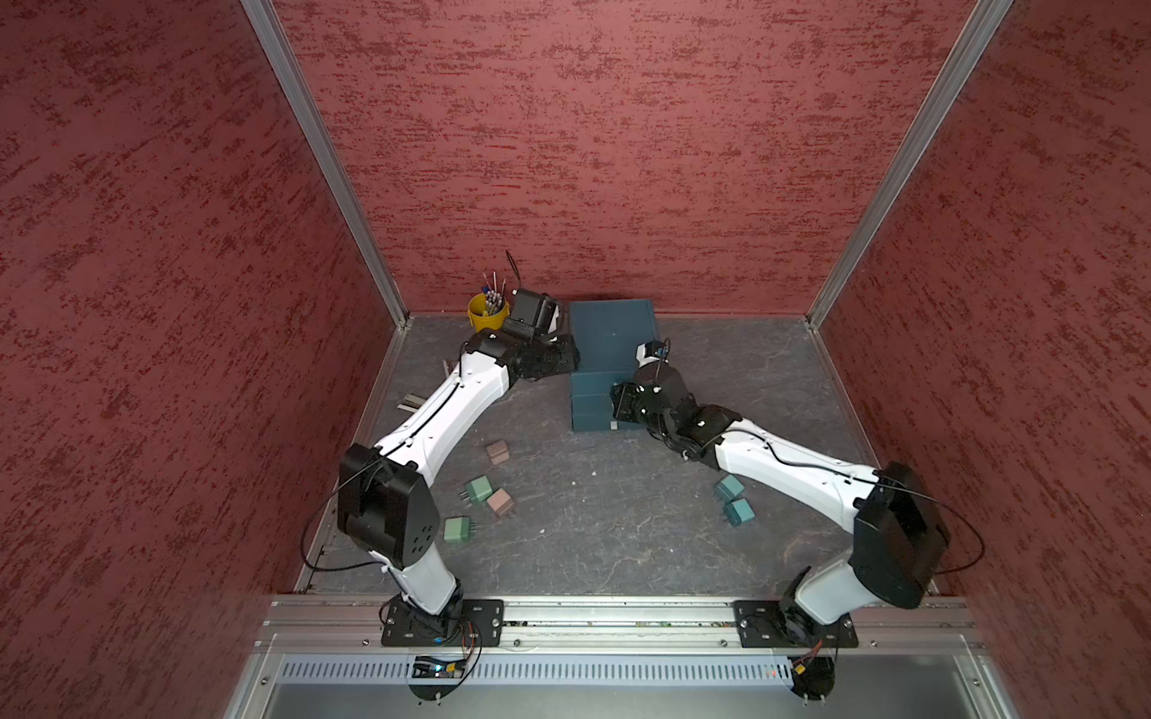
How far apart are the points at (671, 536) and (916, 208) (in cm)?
84.0
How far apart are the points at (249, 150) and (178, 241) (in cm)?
22.0
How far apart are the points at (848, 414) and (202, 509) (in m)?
1.302
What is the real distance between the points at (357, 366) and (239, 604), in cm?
51.9
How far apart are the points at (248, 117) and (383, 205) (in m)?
0.306
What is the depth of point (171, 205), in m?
0.582
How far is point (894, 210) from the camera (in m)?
0.966
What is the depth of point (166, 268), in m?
0.575
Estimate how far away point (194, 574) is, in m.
0.622
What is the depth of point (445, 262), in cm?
113.0
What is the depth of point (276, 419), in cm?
76.8
